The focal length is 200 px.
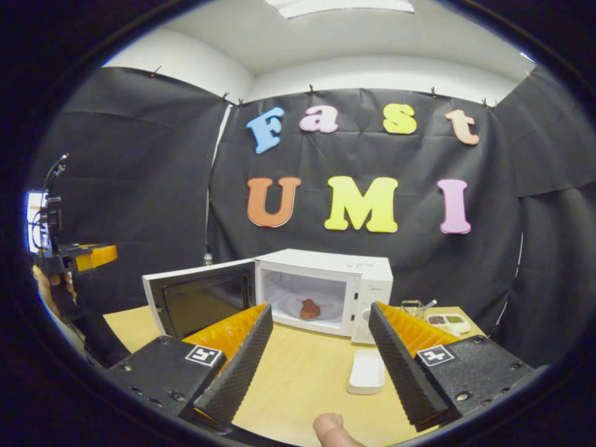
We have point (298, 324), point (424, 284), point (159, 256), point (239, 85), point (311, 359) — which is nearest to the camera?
point (311, 359)

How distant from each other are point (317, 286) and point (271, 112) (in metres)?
1.13

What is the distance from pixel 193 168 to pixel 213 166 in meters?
0.14

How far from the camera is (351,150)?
0.92 m

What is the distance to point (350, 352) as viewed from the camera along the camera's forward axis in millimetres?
425

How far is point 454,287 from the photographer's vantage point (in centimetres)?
67.8

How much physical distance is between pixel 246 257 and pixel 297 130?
0.85 meters

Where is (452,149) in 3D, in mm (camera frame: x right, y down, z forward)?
(767, -438, 706)

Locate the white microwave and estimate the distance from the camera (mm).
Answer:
[328, 288], 792 mm

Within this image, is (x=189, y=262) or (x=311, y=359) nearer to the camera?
(x=311, y=359)

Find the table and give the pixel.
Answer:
[300,378]

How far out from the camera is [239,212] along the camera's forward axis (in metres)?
1.06

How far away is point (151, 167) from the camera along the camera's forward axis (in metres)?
0.96

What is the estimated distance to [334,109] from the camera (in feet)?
3.08

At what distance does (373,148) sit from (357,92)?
472 millimetres

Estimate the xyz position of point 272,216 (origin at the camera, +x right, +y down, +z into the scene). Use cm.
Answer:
(-13.1, -4.2, 101.7)

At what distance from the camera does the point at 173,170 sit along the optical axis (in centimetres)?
107.3

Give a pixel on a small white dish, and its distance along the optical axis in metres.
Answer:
[367,372], 0.295 metres

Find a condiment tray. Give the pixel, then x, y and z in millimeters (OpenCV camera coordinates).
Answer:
[448, 320], at (538, 403, 478)

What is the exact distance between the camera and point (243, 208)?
105.7 cm

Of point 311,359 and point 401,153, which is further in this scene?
point 401,153
